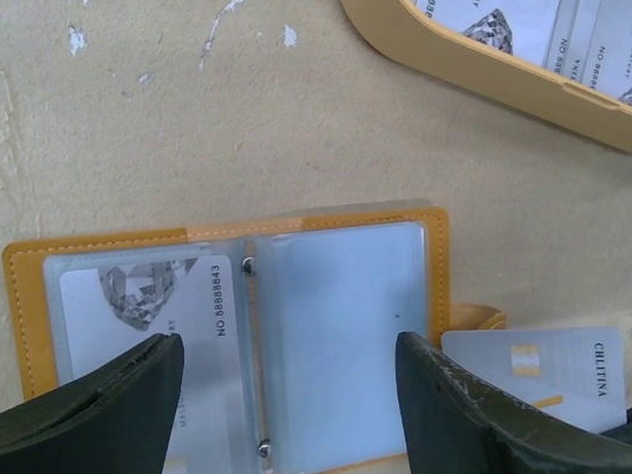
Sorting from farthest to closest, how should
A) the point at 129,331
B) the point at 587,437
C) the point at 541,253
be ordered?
the point at 541,253, the point at 129,331, the point at 587,437

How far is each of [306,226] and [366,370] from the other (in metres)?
0.060

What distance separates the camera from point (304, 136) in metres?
0.189

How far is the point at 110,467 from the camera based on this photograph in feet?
0.301

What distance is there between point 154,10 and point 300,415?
0.151 metres

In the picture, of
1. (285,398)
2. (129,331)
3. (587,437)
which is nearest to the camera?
(587,437)

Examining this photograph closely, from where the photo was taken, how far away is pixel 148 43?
0.171 m

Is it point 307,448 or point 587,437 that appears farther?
point 307,448

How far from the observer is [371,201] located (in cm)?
20.0

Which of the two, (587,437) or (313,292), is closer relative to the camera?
(587,437)

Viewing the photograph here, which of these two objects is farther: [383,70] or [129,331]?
[383,70]

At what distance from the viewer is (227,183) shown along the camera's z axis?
0.183m

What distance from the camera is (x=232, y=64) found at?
0.179 m

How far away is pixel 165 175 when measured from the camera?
0.579ft

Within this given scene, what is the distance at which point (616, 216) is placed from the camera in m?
0.236

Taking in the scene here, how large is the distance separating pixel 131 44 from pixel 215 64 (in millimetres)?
28

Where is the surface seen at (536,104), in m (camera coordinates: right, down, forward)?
(0.083, -0.050, 0.192)

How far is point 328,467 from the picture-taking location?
0.633 ft

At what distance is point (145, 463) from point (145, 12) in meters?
0.139

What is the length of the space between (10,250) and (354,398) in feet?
0.430

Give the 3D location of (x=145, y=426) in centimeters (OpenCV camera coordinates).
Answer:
(-3.8, 4.3, 11.2)

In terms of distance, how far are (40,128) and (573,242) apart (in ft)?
0.721

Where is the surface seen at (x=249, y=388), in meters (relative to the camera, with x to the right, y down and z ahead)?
(-0.024, 0.055, 0.181)
